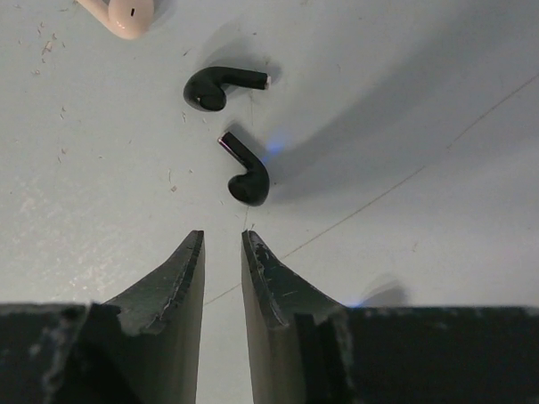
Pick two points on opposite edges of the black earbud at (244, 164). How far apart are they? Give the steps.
Physical span ≈ 2.6 cm
Opposite edges: (240, 142), (253, 206)
Span in the image = √((253 - 240)² + (206 - 142)²) = 65 px
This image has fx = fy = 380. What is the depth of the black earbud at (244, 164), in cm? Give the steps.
Depth = focal length × physical span / span in the image = 380 × 2.6 / 65 = 15.2 cm
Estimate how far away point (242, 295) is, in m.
0.180
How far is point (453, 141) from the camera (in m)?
0.142
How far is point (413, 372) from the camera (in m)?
0.031
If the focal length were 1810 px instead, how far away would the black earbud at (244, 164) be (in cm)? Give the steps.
Depth = focal length × physical span / span in the image = 1810 × 2.6 / 65 = 72.4 cm
